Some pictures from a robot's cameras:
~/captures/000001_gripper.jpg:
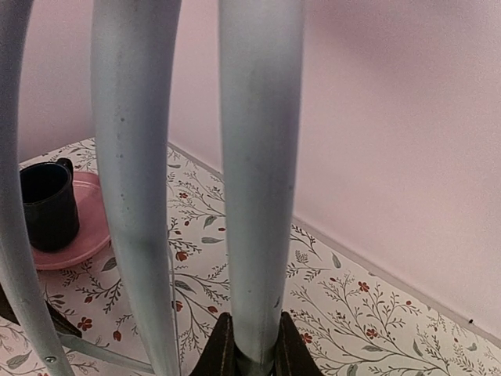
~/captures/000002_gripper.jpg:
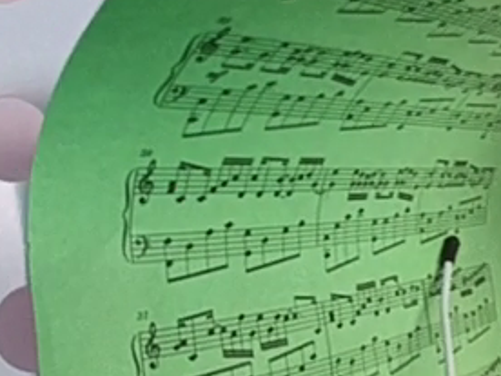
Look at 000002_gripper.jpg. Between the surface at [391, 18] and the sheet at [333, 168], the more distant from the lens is the sheet at [333, 168].
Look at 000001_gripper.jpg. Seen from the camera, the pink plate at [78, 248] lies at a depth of 11.3 in.
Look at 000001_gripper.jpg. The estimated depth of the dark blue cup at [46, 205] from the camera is 9.2 in.
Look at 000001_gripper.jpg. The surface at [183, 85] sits 20.2 in from the camera.
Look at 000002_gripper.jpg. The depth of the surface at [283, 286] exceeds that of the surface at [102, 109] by 1.5 in.
